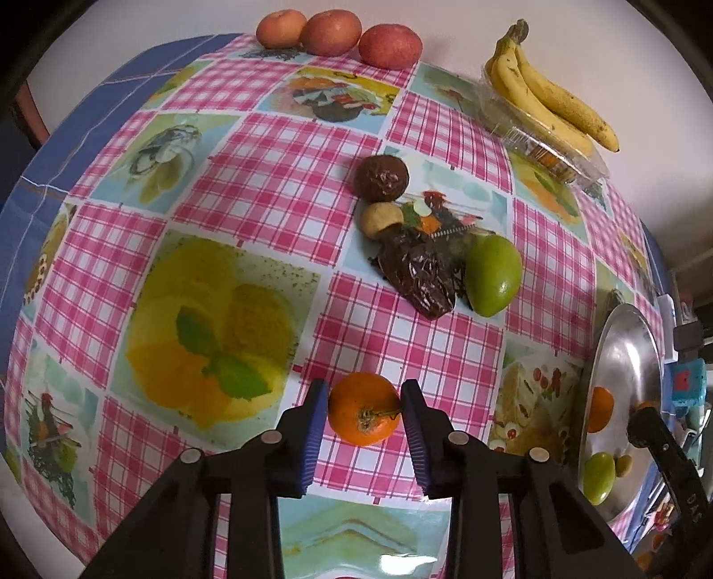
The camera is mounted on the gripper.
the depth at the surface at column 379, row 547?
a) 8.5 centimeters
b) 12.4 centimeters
b) 12.4 centimeters
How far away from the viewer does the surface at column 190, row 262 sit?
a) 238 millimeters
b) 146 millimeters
b) 146 millimeters
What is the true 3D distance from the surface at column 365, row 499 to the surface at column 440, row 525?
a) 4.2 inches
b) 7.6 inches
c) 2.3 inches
c) 2.3 inches
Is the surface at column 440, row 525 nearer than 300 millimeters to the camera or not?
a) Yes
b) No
a) Yes
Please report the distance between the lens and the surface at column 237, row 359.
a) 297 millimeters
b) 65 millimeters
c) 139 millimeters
c) 139 millimeters
